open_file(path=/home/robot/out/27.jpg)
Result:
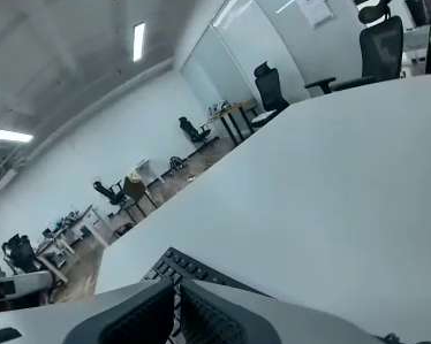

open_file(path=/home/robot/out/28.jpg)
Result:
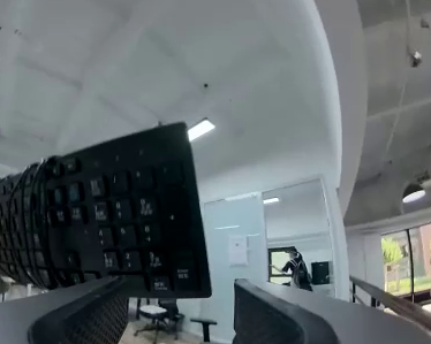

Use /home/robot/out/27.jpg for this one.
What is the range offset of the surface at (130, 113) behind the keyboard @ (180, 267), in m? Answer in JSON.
{"answer_m": 4.44}

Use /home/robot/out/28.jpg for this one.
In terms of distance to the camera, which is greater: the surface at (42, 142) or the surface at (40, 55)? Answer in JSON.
{"answer": "surface at (42, 142)"}

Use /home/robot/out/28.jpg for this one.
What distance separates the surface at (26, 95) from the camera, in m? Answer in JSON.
{"answer_m": 2.16}

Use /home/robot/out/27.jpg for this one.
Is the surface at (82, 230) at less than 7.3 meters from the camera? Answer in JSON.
{"answer": true}

